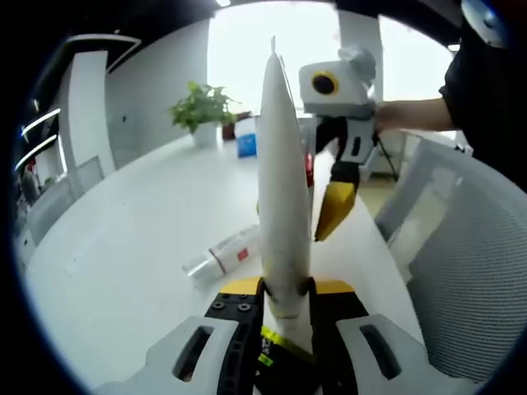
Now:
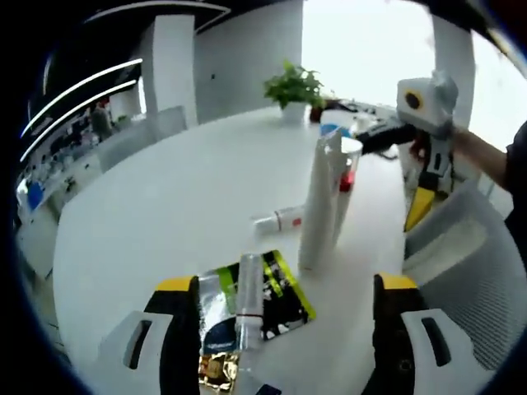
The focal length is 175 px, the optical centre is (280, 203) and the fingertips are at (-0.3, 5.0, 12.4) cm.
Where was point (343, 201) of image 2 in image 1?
[311, 197]
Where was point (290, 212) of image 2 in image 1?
[229, 245]
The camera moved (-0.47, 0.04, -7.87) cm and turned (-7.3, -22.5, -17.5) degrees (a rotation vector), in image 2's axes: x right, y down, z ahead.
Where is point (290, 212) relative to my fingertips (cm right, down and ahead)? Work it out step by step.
Match in image 1: (229, 245)
Lens distortion: small
Without the rotation = (229, 245) rotated by (7.3, 22.5, 17.5) degrees = (292, 215)
Disparity in y = 215 - 212 = 3 px, too small to triangulate
Estimated depth ≈ 28.4 cm
Right of the camera ≈ 1.5 cm
Down from the camera ≈ 1.6 cm
From the fingertips = (right, down, depth) - fingertips = (1.5, 1.6, 28.4) - (-0.3, 5.0, 12.4) = (1.8, -3.4, 16.0) cm
Between the fingers? no
